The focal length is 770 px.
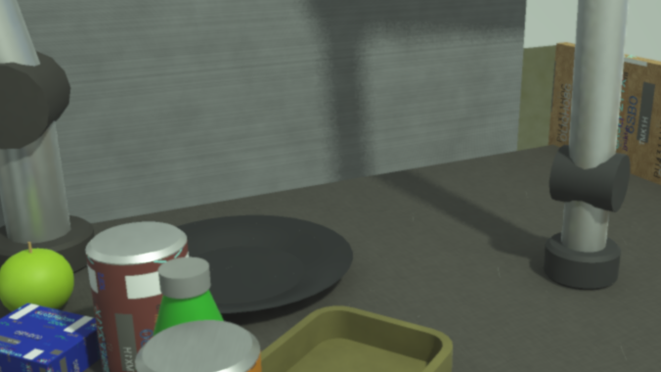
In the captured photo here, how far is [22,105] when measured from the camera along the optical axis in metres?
0.72

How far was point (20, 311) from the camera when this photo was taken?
2.157 feet

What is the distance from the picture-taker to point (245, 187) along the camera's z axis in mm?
1112

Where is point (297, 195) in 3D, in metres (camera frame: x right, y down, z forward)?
(-0.042, 0.012, 0.993)

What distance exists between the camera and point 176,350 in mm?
413

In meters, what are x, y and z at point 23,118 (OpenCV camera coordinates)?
(-0.281, -0.061, 0.723)

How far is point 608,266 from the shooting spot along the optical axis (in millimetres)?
716

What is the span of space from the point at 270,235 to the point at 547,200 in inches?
14.14

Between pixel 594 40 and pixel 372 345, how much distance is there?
1.055 feet

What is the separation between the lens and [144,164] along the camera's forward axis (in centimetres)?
104.0

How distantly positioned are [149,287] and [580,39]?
16.38 inches

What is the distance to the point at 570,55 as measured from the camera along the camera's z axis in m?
1.12

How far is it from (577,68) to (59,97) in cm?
48.8

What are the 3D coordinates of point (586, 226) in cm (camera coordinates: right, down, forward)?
(24.2, 3.8, 71.6)

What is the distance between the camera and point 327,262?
0.77 m

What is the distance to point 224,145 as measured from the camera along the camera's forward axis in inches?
42.51

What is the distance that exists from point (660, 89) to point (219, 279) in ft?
2.03
